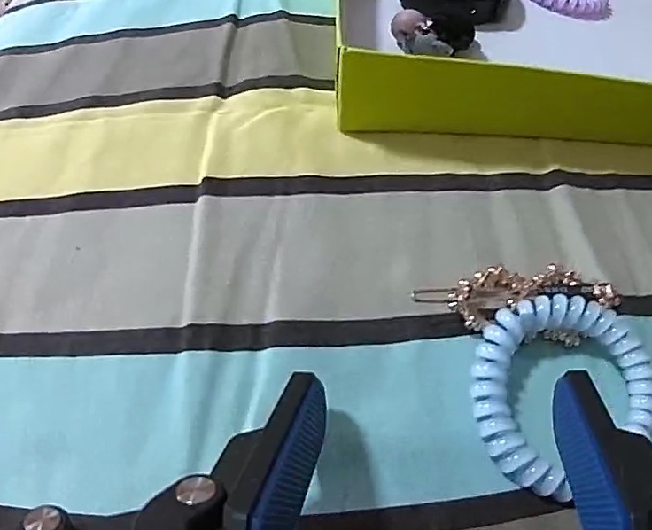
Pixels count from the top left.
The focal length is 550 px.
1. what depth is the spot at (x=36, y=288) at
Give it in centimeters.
15.4 cm
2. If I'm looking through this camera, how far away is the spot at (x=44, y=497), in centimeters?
11.9 cm
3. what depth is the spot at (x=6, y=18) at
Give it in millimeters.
253 mm
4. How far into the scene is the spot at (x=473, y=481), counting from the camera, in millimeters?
120 mm
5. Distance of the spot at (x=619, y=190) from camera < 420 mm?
Yes
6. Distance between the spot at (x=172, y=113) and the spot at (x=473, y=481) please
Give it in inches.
6.3 in
